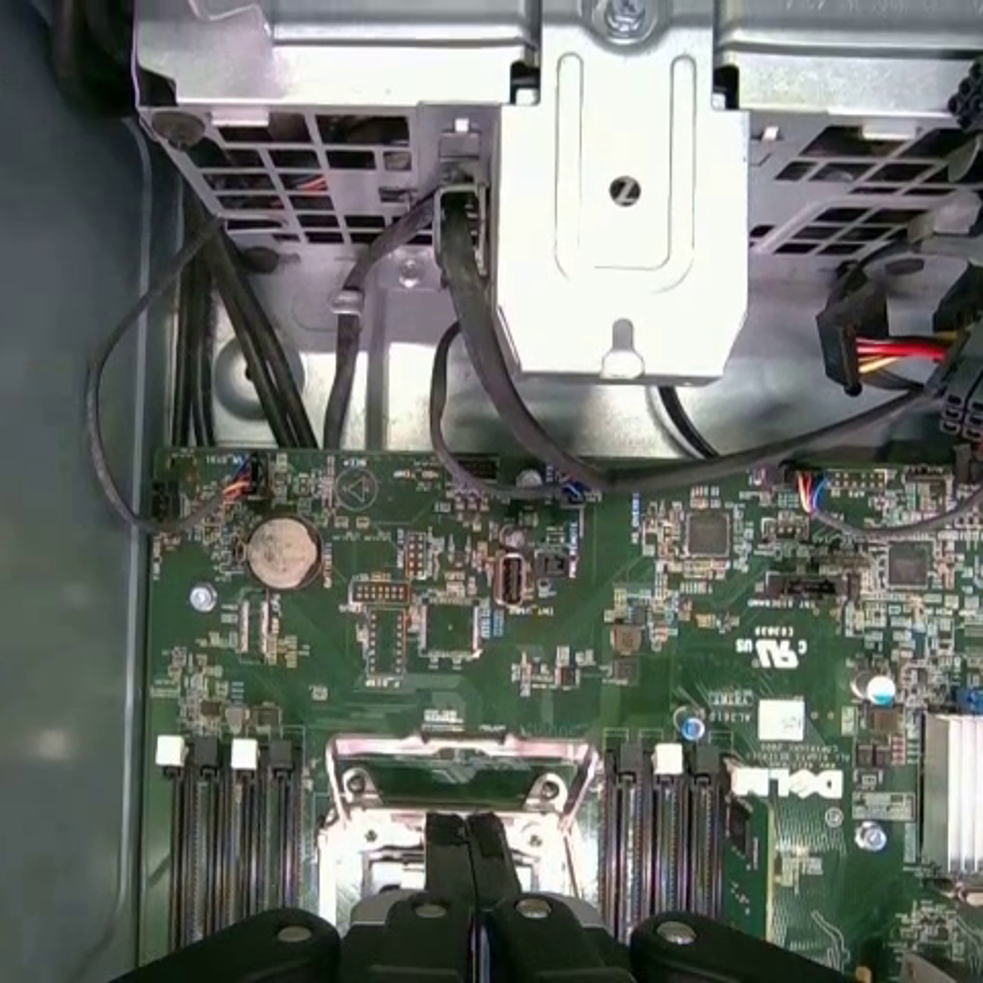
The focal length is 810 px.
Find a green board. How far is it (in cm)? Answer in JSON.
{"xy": [705, 605], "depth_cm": 23.4}
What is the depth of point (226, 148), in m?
0.182
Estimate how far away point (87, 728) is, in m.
0.205
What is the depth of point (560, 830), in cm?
22.8
